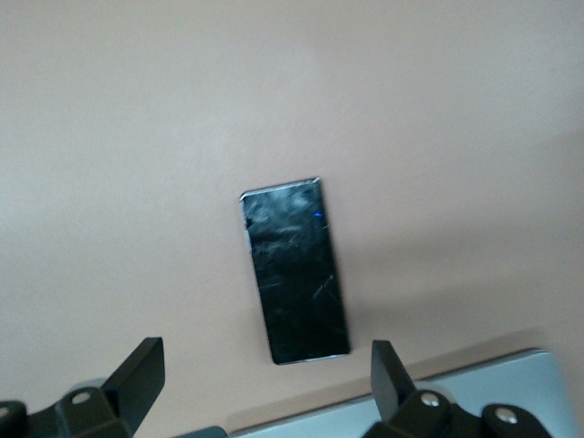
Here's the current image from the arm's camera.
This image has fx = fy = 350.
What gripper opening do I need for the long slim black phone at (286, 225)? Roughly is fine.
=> 7 centimetres.
